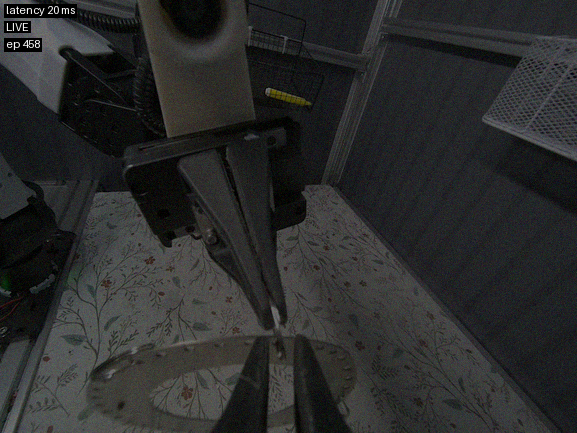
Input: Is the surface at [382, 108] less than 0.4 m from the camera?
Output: no
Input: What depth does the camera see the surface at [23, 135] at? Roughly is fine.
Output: 0.53 m, roughly.
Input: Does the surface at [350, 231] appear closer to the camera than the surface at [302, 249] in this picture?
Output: no
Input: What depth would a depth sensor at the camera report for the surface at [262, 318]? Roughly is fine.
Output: Approximately 0.09 m.
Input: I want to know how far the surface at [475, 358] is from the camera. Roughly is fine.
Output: The camera is 0.47 m from the surface at [475, 358].
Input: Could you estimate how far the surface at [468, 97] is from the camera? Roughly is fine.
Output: Its depth is about 0.51 m.
